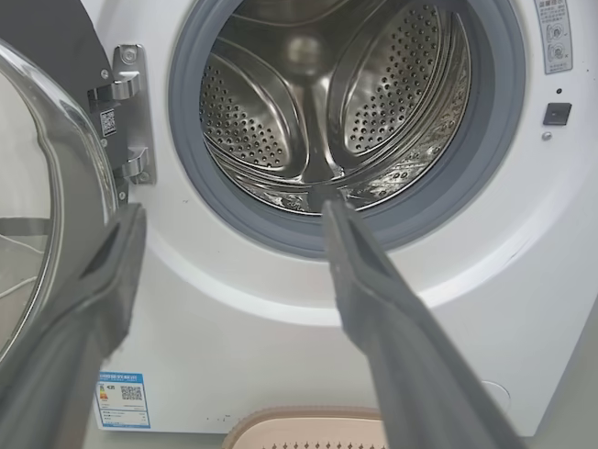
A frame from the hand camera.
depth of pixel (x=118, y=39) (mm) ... 394
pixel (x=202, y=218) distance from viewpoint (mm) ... 493
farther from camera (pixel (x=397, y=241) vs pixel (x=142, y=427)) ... pixel (x=142, y=427)
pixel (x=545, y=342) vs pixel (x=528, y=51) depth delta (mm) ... 159
